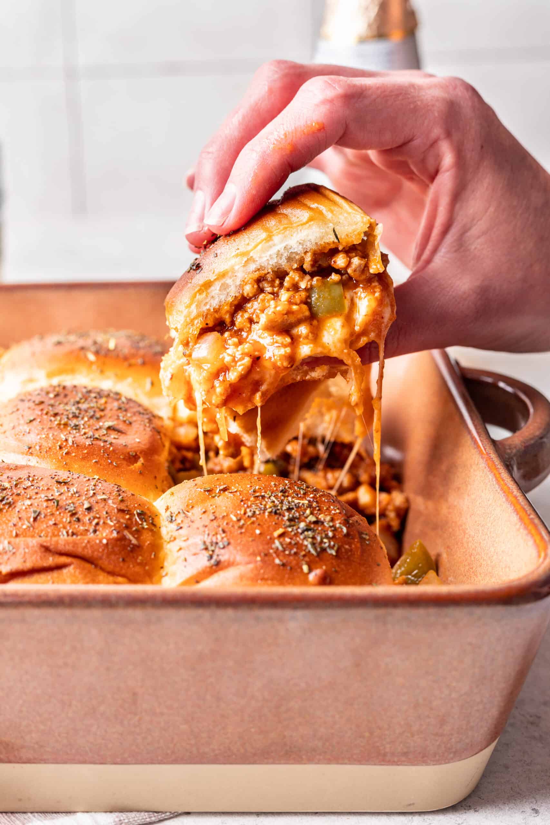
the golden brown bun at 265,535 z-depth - 0.34 m
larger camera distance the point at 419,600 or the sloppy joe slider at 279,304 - the sloppy joe slider at 279,304
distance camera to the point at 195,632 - 0.29 m
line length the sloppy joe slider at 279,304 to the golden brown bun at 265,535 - 0.06 m
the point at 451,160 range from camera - 0.39 m
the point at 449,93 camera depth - 0.39 m
